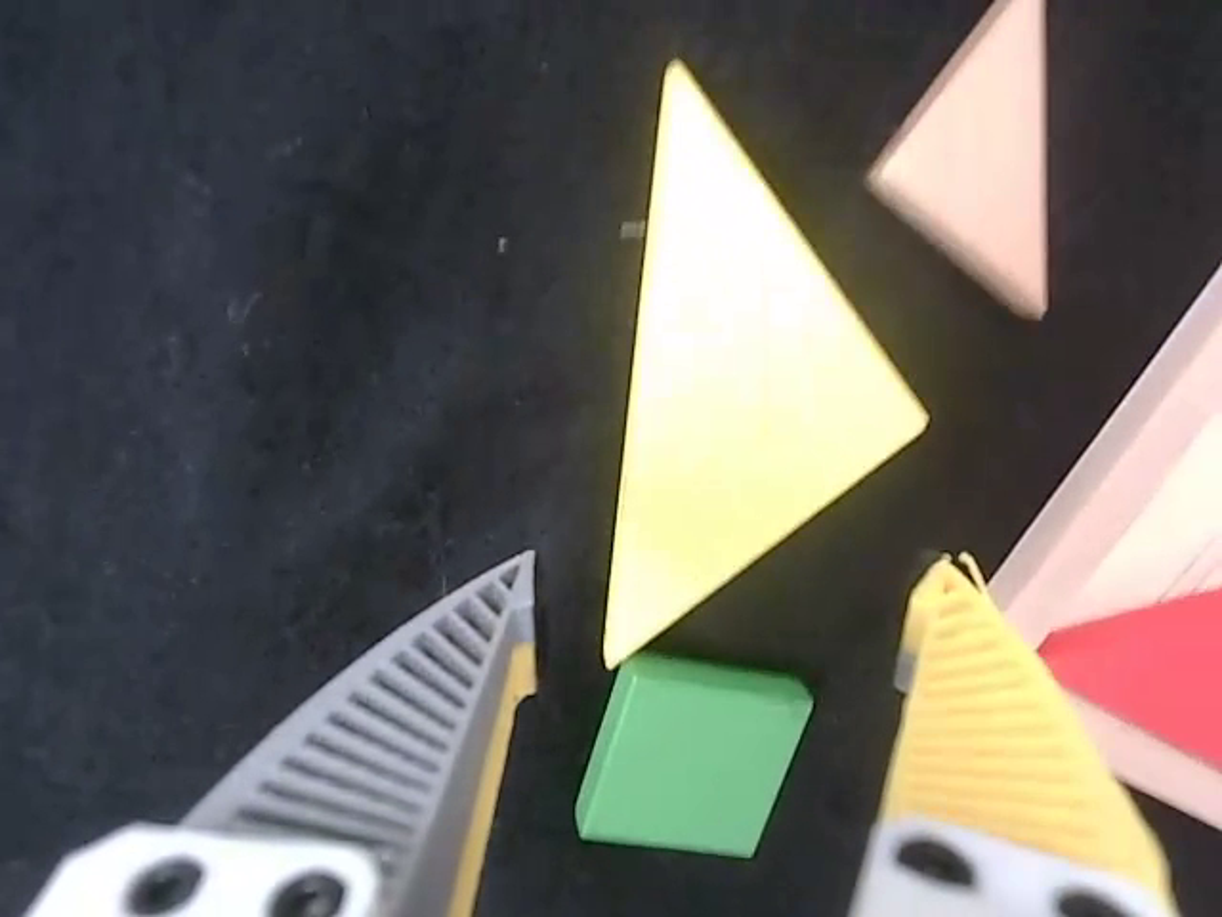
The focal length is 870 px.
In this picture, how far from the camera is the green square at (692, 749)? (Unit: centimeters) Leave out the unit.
15.1
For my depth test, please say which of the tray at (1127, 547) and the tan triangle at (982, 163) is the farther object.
tray
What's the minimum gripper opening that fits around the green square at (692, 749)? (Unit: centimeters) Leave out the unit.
3.4
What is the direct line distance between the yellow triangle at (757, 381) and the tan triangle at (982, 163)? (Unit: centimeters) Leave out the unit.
4.6
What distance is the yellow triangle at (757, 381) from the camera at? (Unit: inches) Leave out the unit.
5.3
